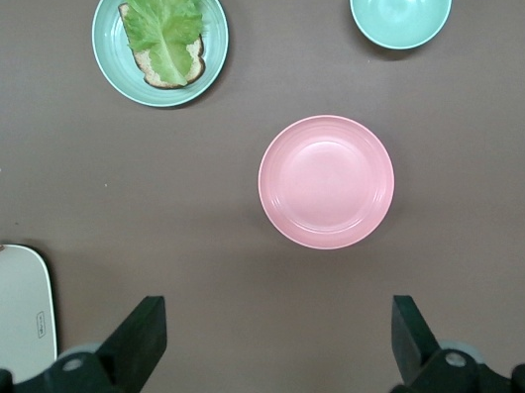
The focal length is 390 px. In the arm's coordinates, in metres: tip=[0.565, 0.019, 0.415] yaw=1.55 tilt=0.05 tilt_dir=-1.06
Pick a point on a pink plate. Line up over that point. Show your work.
Pink plate: at (326, 172)
Going straight down, the gripper lands at: (309, 169)
Gap right in the picture ≈ 0.026 m
Gap up in the picture ≈ -0.004 m
Picture right, in the arm's axes = (cos(yaw), sin(yaw)) = (cos(1.55), sin(1.55)) = (0.021, 1.000)
Picture up, in the arm's axes = (-sin(yaw), cos(yaw)) = (-1.000, 0.021)
Move = gap right × picture right + gap up × picture up = 0.026 × (0.021, 1.000) + (-0.004) × (-1.000, 0.021) = (0.005, 0.026) m
Goal = tip + move = (0.565, 0.019) + (0.005, 0.026) = (0.570, 0.045) m
Distance to move = √(0.005² + 0.026²) = 0.026 m
Already lined up (within 0.02 m)? 0.026 ≥ 0.02, so no
